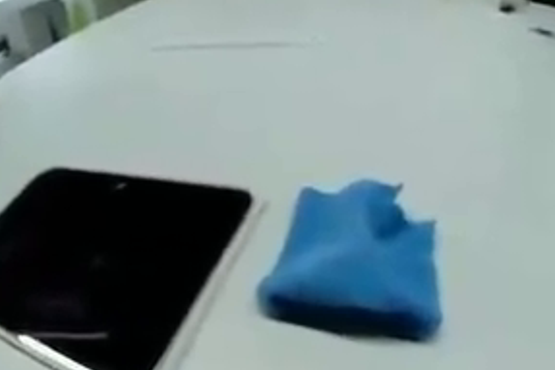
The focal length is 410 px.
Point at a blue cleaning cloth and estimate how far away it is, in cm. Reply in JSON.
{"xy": [354, 270], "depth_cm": 19.7}
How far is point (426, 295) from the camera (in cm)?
18.7
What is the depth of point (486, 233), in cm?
23.5
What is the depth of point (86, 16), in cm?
300.7
